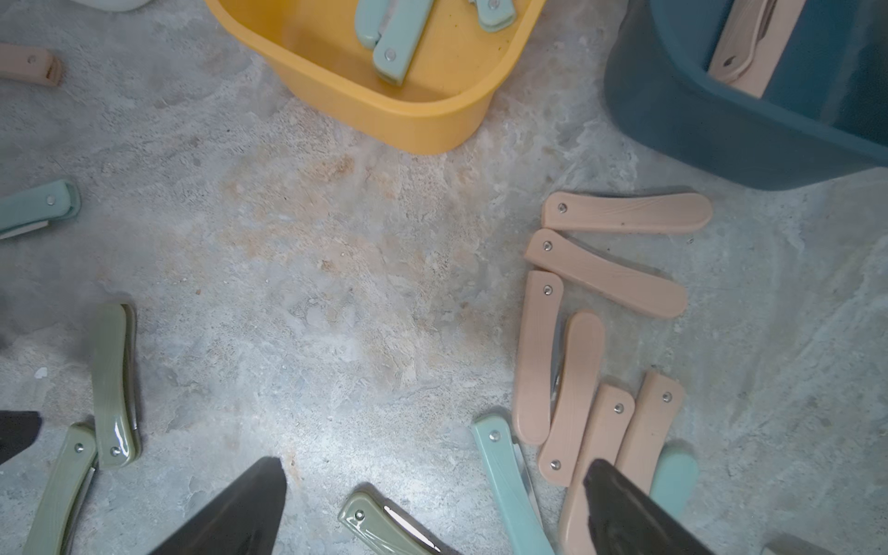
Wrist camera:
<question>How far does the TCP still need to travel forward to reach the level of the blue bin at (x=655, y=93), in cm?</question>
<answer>12.1cm</answer>
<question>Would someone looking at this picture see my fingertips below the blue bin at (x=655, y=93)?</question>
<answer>Yes</answer>
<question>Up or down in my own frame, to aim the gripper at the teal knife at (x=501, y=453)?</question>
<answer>Down</answer>
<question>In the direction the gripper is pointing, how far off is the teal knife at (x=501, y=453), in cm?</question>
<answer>6.8cm</answer>
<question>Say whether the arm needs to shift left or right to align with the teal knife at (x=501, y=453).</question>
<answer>Right</answer>
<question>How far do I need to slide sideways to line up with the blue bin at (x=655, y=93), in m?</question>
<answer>0.112m to the right</answer>
